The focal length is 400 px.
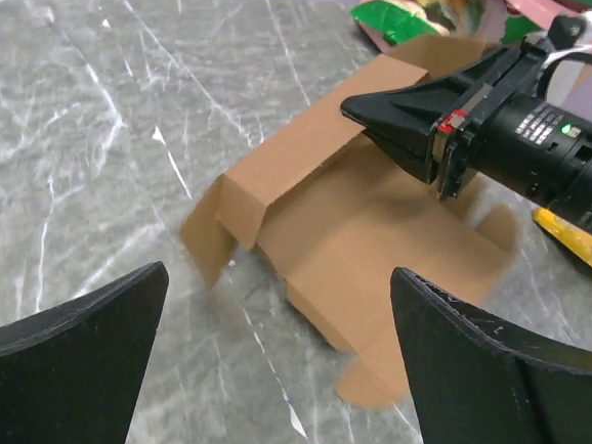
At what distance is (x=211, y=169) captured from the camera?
1.338ft

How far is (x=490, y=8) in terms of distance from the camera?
61.7cm

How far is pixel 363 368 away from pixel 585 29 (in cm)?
29.8

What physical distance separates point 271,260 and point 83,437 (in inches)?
10.40

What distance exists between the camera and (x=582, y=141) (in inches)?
8.87

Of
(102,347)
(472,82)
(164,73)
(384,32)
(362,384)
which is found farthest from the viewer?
(384,32)

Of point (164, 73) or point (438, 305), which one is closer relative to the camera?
point (438, 305)

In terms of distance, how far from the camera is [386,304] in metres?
0.358

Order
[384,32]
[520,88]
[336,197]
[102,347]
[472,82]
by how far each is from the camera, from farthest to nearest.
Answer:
[384,32] > [336,197] > [472,82] > [520,88] > [102,347]

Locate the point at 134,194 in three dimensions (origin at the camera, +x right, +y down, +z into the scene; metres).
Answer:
(-0.146, -0.024, 0.360)

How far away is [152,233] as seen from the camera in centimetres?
34.4

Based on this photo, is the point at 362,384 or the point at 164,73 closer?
the point at 362,384

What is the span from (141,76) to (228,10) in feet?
0.733

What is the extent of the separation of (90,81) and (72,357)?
0.417 m

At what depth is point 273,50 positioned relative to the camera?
0.576 meters

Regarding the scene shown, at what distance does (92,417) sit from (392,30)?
0.650 m

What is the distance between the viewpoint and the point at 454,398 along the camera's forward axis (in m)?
0.090

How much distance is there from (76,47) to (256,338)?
38.2 cm

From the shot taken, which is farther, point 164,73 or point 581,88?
point 581,88

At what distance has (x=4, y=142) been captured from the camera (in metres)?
0.347

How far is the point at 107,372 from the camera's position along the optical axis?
0.103 metres

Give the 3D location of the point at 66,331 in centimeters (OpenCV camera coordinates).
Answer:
(-4.9, 2.4, 8.5)

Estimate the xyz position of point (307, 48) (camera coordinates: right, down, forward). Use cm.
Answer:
(1.8, -26.4, 61.0)
